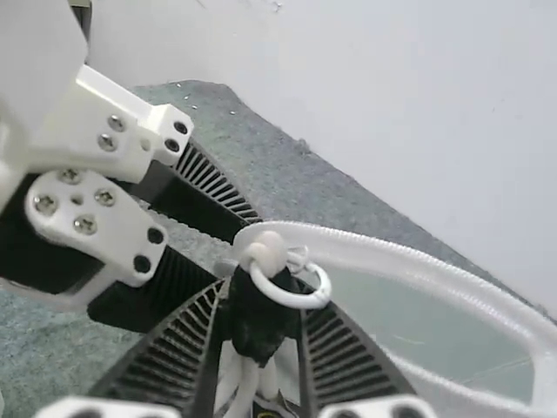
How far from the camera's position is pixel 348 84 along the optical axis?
1.924ft

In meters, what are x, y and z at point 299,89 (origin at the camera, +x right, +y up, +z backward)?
(0.023, 0.198, -0.647)

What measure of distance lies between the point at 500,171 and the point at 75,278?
1.618ft

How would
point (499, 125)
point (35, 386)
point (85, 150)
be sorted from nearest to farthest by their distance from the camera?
point (85, 150)
point (35, 386)
point (499, 125)

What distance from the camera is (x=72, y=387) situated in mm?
261

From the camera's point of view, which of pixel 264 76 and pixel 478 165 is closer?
pixel 478 165

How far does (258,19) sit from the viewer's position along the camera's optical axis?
68.1cm

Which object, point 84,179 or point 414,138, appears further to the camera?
point 414,138

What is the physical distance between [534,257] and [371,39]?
35.7cm

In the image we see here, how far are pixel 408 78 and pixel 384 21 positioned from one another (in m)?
0.09

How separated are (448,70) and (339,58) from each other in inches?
6.37

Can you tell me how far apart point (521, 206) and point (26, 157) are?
51.5 cm

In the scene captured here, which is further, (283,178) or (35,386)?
(283,178)

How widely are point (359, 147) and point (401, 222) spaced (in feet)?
0.43

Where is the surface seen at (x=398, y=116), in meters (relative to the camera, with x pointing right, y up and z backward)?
(0.156, 0.130, -0.548)

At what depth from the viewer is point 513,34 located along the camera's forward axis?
1.448ft

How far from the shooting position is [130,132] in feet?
0.43

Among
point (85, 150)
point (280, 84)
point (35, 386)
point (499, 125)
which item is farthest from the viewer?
point (280, 84)

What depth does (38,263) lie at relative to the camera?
0.367 ft

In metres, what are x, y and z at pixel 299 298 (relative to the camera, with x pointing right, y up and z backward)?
(0.004, -0.025, -0.109)

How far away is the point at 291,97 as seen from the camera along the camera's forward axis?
2.185ft

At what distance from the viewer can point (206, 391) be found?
91 millimetres

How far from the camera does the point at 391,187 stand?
58.5 centimetres
